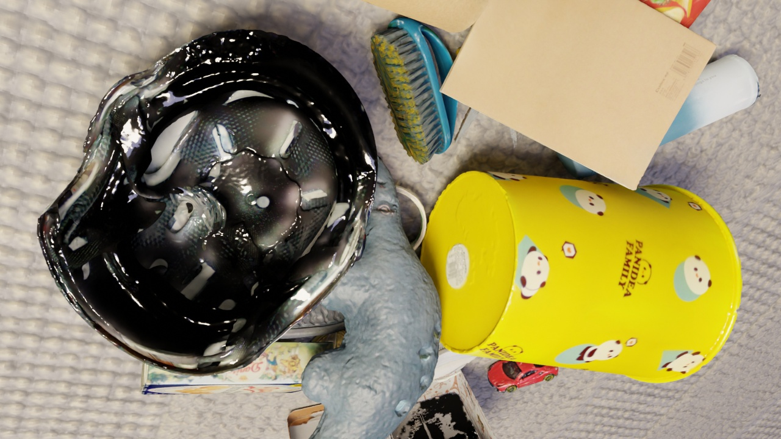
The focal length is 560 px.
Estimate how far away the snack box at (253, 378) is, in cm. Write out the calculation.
Opposite edges: (142, 367), (308, 362)
True span across the line of sight ≈ 18.3 cm
Span in the image = sqrt((308 - 142)^2 + (367 - 362)^2) = 166 px
Depth = focal length * true span / span in the image = 560 * 18.3 / 166 = 61.7 cm
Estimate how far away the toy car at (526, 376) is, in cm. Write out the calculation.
Opposite edges: (488, 369), (556, 375)
True span across the line of sight ≈ 10.4 cm
Span in the image = sqrt((556 - 488)^2 + (375 - 369)^2) = 68 px
Depth = focal length * true span / span in the image = 560 * 10.4 / 68 = 85.6 cm
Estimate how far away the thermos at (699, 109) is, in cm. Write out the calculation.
Opposite edges: (565, 166), (755, 72)
True span across the line of sight ≈ 23.7 cm
Span in the image = sqrt((755 - 565)^2 + (166 - 72)^2) = 212 px
Depth = focal length * true span / span in the image = 560 * 23.7 / 212 = 62.6 cm
